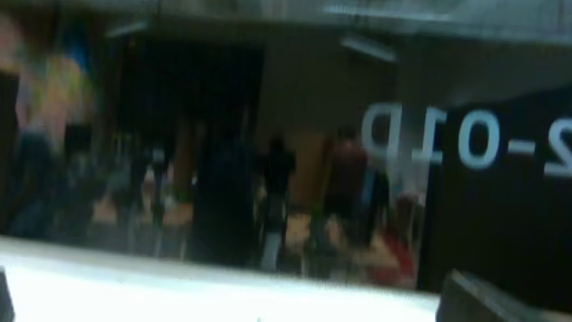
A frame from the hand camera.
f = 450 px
Prompt: How far does the camera sit from the spot at (489, 228)? Use m.
Response: ~0.772 m

Prompt: So how far away from us is the spot at (221, 152) in this picture? Use m.
Response: ~0.765 m

Prompt: I want to know how far the spot at (550, 112) is from the camera. Use m.
Response: ~0.776 m

Prompt: what is distance of the spot at (267, 64) to the camera
Use m.
Response: ~0.762 m

Prompt: Could you estimate how far the spot at (551, 257) is from the camera? Use m.
Response: ~0.767 m

